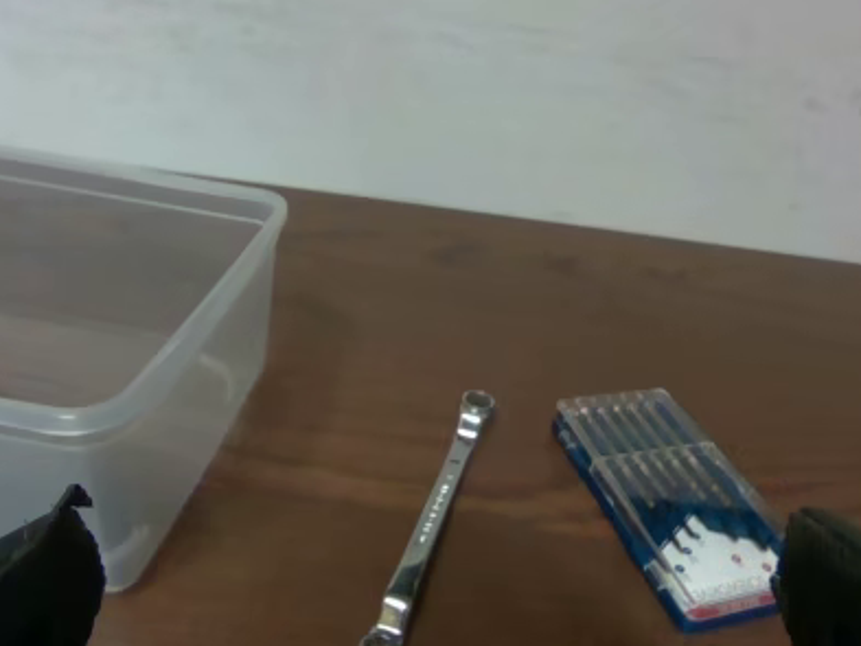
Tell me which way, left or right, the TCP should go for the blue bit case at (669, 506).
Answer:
Right
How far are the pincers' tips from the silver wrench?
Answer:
Roughly 0.228 meters
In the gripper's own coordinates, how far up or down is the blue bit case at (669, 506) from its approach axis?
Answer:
Down: 0.152 meters
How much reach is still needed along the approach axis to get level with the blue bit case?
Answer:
Roughly 0.193 meters
